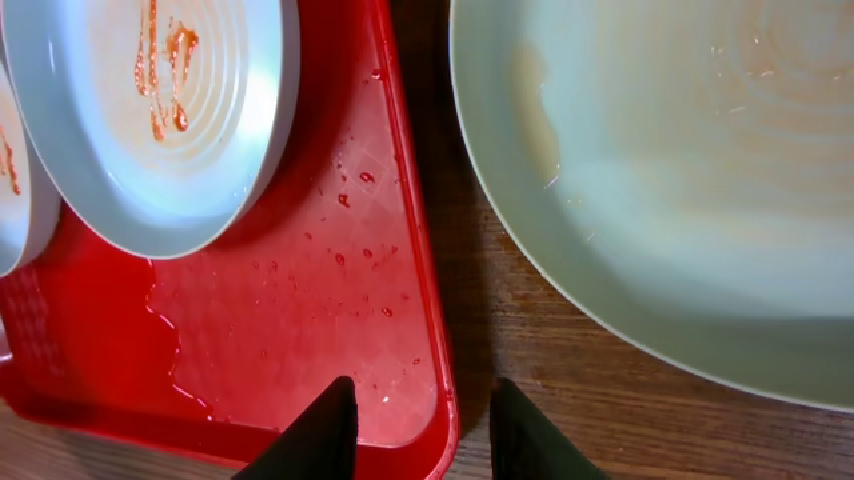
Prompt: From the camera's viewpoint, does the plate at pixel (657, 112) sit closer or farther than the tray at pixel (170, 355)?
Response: Closer.

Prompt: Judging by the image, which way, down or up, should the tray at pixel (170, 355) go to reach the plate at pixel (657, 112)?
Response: Up.

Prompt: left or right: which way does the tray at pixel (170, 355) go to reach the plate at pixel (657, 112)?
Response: Right.

